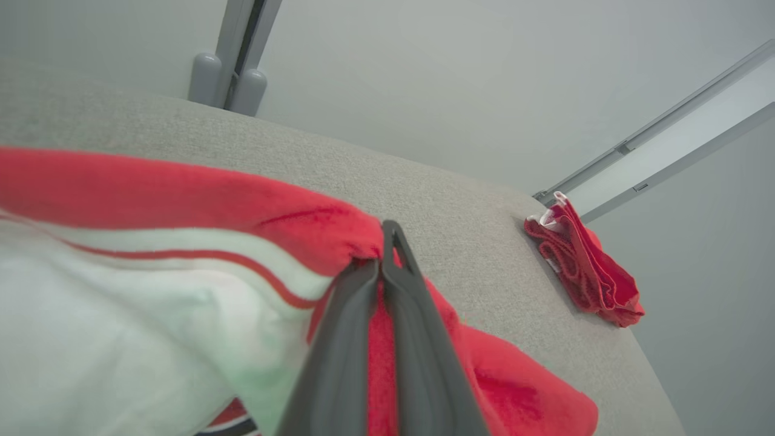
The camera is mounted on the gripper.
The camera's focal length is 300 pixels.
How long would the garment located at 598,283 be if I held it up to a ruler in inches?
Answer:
Approximately 7.3 inches.
